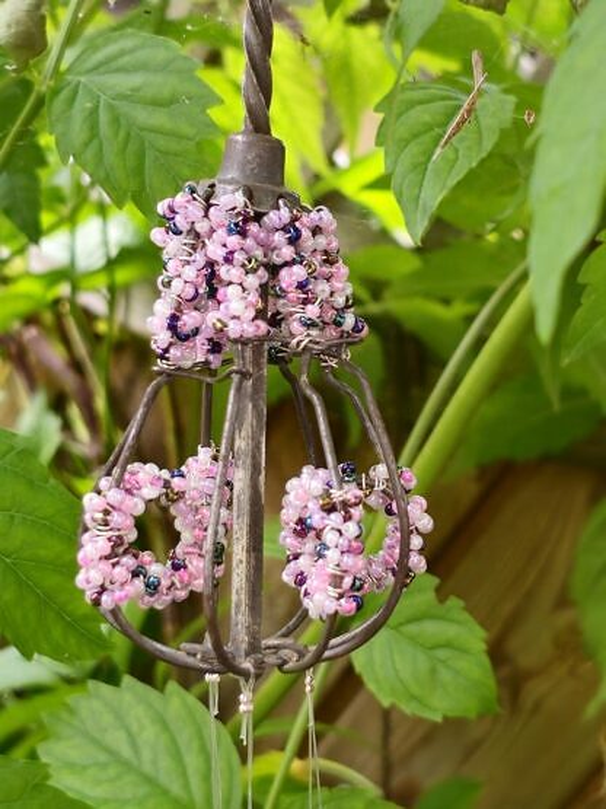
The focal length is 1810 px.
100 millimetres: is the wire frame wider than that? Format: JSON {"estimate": false}
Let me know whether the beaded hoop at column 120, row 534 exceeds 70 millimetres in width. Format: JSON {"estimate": false}
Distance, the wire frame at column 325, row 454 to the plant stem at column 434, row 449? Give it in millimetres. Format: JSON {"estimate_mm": 181}
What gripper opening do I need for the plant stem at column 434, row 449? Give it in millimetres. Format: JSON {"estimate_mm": 8}
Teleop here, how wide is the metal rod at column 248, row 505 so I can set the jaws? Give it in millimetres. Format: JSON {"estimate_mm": 7}
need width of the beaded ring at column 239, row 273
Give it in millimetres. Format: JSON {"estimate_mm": 44}
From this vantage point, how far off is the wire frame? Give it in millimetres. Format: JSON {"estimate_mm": 412}
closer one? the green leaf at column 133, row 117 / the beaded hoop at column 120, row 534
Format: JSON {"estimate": "beaded hoop"}
